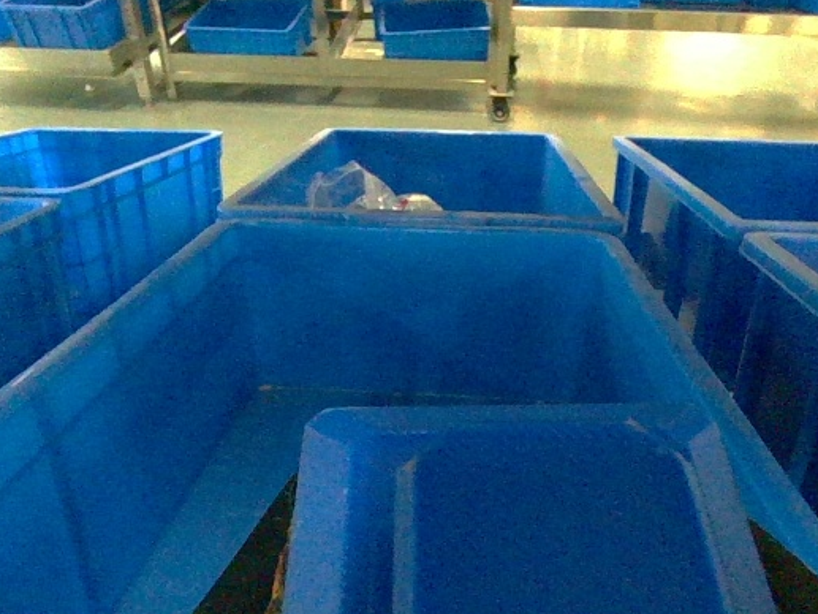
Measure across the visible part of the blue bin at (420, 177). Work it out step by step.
Actual size ≈ 33.9 cm
Endpoints: (269, 172), (595, 184)
Apparent size = √((595 - 269)² + (184 - 172)²) = 326 px
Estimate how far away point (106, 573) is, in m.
0.34
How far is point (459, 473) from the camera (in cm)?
6.7
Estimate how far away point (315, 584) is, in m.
0.06
